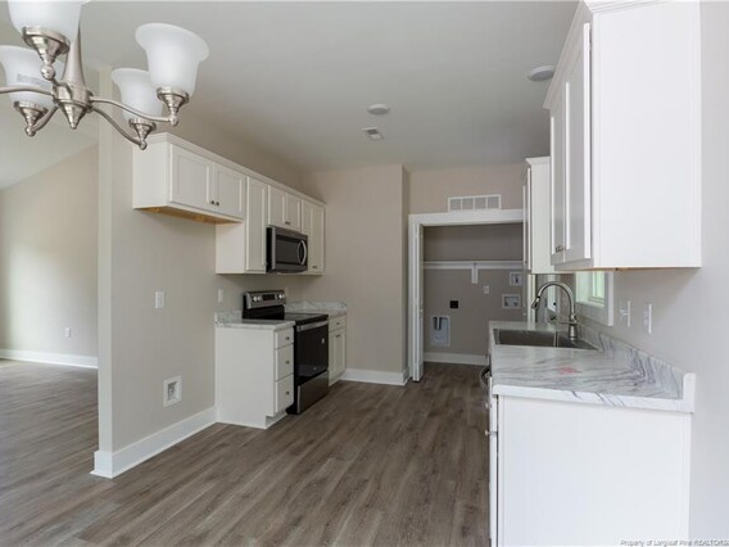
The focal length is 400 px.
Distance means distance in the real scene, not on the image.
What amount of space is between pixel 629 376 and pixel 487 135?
270 cm

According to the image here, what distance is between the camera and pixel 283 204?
13.1ft

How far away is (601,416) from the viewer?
1439 mm

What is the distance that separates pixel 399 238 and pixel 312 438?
249cm

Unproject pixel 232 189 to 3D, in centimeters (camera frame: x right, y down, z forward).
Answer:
(-109, -69, 323)

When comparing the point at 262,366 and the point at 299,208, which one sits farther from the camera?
the point at 299,208

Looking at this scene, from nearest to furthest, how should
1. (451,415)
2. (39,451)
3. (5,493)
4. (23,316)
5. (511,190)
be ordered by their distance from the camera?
(5,493)
(39,451)
(451,415)
(511,190)
(23,316)

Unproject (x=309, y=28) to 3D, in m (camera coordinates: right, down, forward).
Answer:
(-0.30, -1.31, 2.13)

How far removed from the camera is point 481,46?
2337mm

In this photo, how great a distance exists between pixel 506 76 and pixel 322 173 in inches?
112

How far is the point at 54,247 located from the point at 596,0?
6781 mm

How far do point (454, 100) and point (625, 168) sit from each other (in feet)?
6.42

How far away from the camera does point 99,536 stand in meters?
1.90

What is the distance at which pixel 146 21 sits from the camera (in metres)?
2.07

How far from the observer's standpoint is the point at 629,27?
4.38ft

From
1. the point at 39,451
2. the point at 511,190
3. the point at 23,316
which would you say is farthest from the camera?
the point at 23,316

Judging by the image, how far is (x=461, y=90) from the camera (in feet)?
9.43

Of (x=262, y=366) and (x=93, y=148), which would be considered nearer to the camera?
(x=262, y=366)

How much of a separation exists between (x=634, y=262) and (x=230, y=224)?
2.94 meters

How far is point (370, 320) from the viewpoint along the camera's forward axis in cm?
486

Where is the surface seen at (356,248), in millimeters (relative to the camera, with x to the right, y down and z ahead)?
(-112, -311, 4949)

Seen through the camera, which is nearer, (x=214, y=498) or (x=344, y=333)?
(x=214, y=498)

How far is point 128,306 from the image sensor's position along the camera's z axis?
260 cm
